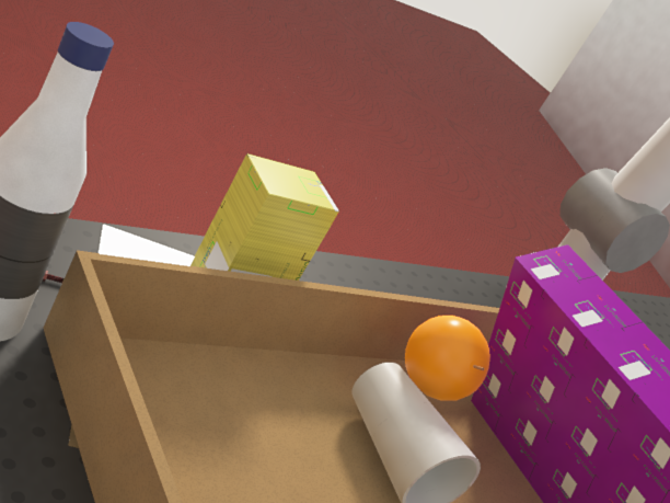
From where the camera stands, is the cup at (413,441) or the bottle at (26,196) closer?
The bottle is closest.
So is the point at (139,419) further from the camera than 10 inches, would you say?
yes
Find the depth of the box at (267,221).
Close to 29.3 inches.
Distance of the point at (592,333) from camera < 70 inches?
yes
How far back from the lens is the point at (649,313)?
About 53.2 inches from the camera.
Guess how far the point at (138,458) is from the lens.
Maybe 20.7 inches.
Please report the distance between the lens and the point at (607,397).
That's 27.3 inches.
Who is nearer to the camera, the point at (264,352) or the point at (648,446)?
Pretty sure it's the point at (648,446).
